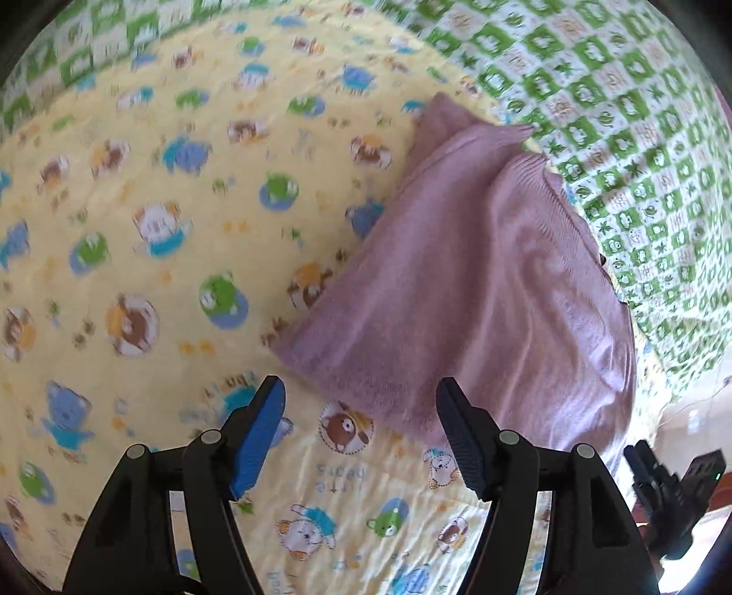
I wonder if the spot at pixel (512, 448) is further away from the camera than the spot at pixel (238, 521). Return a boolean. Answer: False
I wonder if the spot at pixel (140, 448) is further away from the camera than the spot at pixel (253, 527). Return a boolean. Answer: False
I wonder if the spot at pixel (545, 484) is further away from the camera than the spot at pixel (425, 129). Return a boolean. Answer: False
